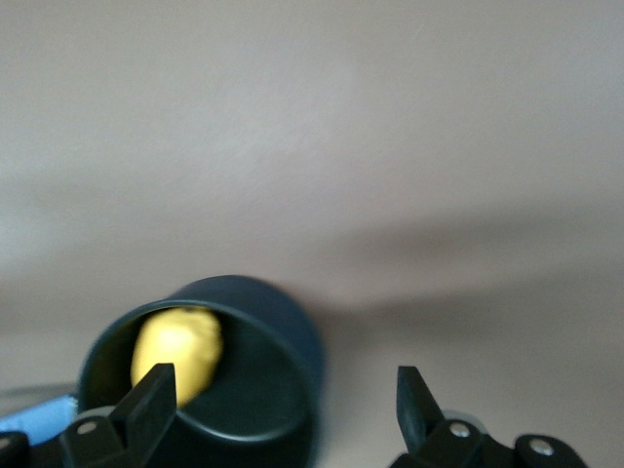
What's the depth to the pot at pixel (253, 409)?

approximately 0.326 m

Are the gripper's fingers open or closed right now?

Open, spread apart

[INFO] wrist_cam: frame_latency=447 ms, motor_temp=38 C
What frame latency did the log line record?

447 ms

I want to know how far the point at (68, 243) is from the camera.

approximately 0.330 m

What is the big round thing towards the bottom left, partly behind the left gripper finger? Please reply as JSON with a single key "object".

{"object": "dark blue cup-like container"}

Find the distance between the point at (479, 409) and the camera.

approximately 0.305 m

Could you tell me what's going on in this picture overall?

A dark blue, cup-like container with a rounded yellow object inside sits on a plain greyish surface. Two black gripper fingers reach in from the bottom edge, and a bit of something light blue shows at the lower left. Soft shadows fall across the surface, and the picture is a little blurry.

